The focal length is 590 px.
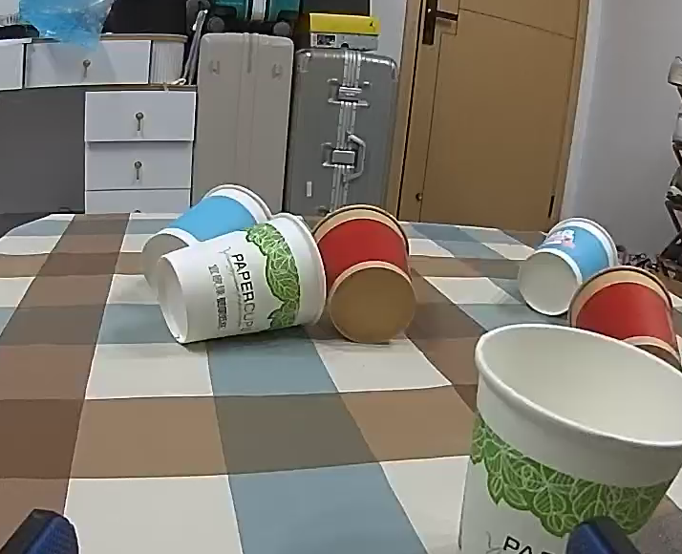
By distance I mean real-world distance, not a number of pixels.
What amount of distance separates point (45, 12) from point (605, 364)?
189.9 cm

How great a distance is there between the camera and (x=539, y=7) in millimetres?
2529

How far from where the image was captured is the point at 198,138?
179.0cm

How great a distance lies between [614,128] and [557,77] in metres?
0.379

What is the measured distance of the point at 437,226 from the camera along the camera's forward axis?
70.8 centimetres

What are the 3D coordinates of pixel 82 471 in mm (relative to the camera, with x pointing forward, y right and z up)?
(222, -110, -80)

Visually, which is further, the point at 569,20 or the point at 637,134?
the point at 569,20

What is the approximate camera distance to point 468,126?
8.521 feet

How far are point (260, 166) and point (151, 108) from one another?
400 millimetres

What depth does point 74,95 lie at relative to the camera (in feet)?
6.502

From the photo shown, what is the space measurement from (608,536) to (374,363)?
253mm

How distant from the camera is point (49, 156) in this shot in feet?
6.651

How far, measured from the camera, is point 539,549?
15.0 centimetres

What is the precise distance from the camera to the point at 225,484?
0.228 m

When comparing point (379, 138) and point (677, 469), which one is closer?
point (677, 469)

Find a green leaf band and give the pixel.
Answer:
[565, 482]

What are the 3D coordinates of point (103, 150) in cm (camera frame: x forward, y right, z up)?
(171.8, -73.7, 41.4)

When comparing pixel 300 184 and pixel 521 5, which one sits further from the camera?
pixel 521 5
